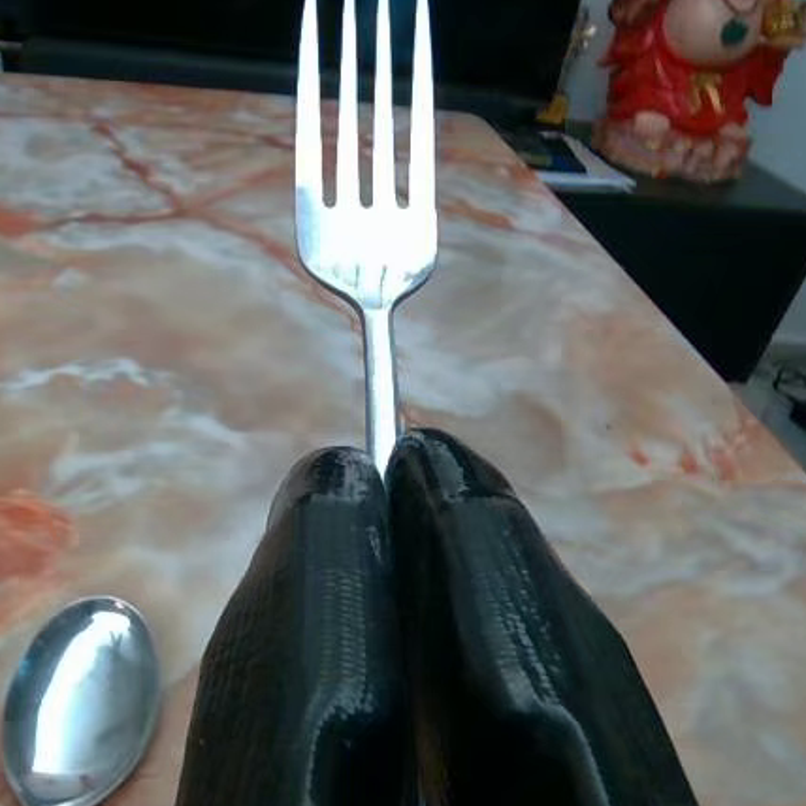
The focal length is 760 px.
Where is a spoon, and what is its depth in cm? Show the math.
Pixel: (81, 699)
Opposite edges: (2, 733), (153, 733)
Apparent span = 153 − 2 = 151 px
Actual span ≈ 3.9 cm
Distance = focal length × actual span ÷ apparent span = 760 × 3.9 ÷ 151 = 19.6 cm
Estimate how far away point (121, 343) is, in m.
0.375
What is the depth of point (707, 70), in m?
1.217
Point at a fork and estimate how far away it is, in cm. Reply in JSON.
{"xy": [368, 251], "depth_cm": 13.2}
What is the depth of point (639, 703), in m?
0.062
